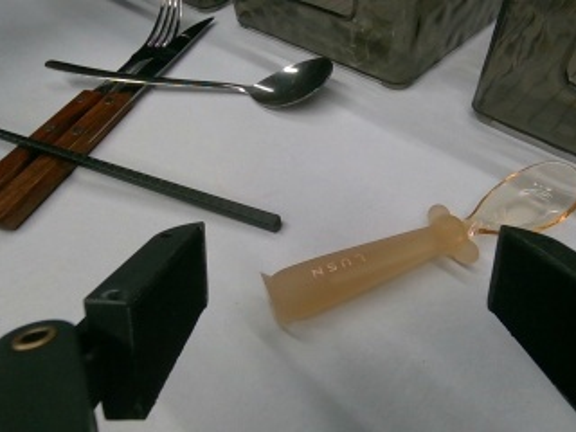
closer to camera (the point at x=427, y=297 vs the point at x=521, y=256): The point at x=521, y=256
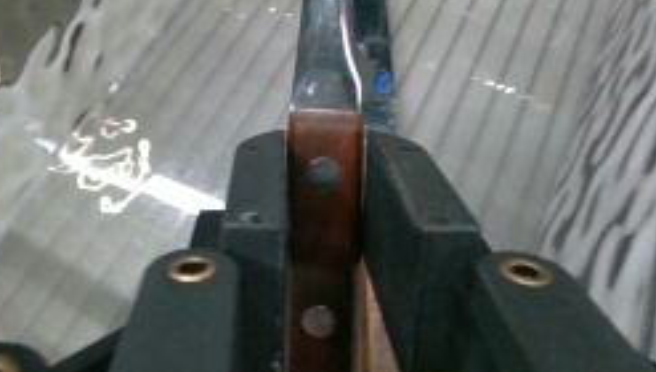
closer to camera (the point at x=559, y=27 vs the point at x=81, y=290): The point at x=81, y=290
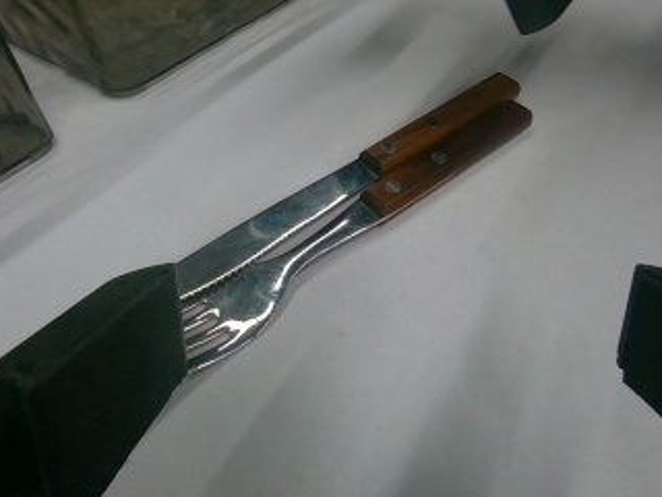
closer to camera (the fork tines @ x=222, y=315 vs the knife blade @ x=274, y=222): The fork tines
